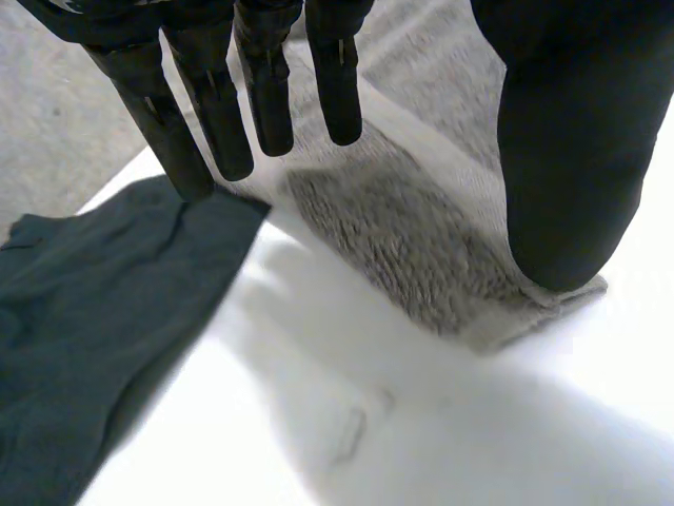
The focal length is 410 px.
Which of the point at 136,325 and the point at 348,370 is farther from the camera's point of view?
the point at 136,325

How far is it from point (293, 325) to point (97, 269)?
16.4 cm

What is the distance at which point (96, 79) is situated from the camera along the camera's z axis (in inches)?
21.35

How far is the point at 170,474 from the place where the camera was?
0.451ft

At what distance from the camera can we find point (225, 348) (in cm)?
16.6

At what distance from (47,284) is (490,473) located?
10.74 inches

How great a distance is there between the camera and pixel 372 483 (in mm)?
102

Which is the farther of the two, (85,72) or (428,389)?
(85,72)

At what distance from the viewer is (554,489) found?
86 millimetres

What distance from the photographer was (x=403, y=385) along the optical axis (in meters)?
0.12

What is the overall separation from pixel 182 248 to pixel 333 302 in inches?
5.13

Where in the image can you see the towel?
[411, 221]

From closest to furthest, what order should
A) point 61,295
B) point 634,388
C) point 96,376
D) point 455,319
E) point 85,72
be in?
point 634,388 → point 455,319 → point 96,376 → point 61,295 → point 85,72

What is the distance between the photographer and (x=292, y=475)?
0.376 ft

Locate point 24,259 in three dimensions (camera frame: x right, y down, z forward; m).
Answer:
(-0.317, 0.003, 0.415)

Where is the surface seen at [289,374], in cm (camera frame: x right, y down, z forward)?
(-1.7, 4.0, 14.0)

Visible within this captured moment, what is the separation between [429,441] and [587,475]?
3.4 cm

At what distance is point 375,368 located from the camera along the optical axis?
0.404 feet
